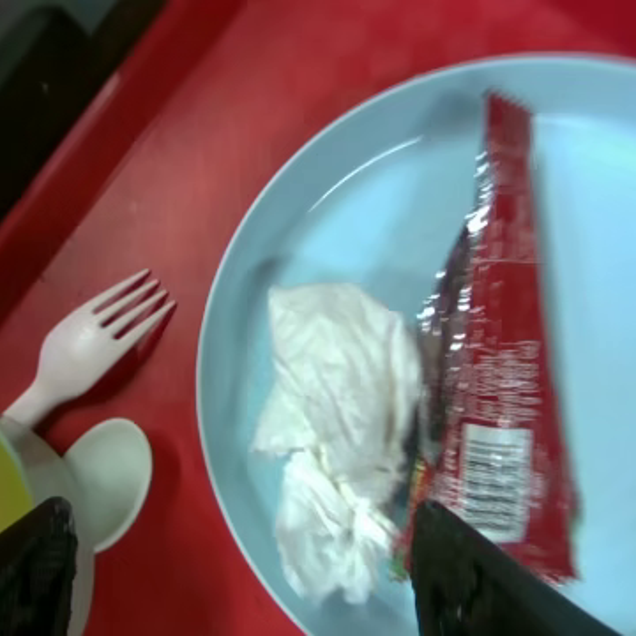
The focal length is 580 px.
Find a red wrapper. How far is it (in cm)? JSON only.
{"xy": [492, 469], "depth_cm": 15.1}
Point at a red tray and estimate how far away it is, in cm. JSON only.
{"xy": [244, 69], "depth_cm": 20.4}
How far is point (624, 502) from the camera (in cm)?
16.0
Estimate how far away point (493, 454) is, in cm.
15.1
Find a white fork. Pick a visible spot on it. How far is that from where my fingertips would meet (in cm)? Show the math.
Where the fingertips would meet: at (240, 527), depth ≈ 9.5 cm
White fork: at (83, 347), depth ≈ 19.4 cm
Forward = object depth − fingertip depth = 19.4 − 9.5 = 9.9 cm
Right of the fingertips ≈ -5.3 cm
Down from the fingertips ≈ -2.5 cm
Straight-line distance = √(forward² + right² + down²) = √(9.9² + (-5.3)² + (-2.5)²) = 11.5 cm
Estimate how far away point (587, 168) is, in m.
0.17
